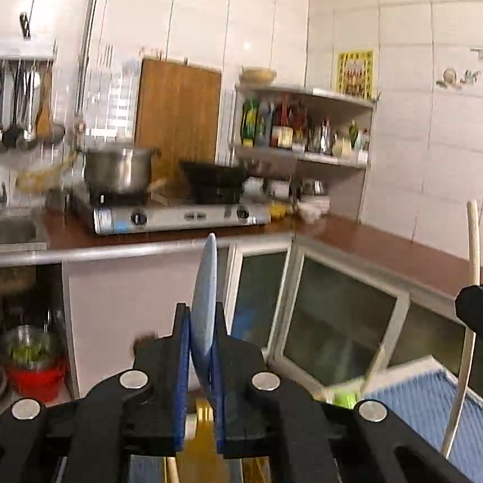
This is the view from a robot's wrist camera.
the steel pot at pixel [113, 166] physical width: 23.7 centimeters
camera range to the steel pot at pixel [113, 166]: 113.0 centimeters
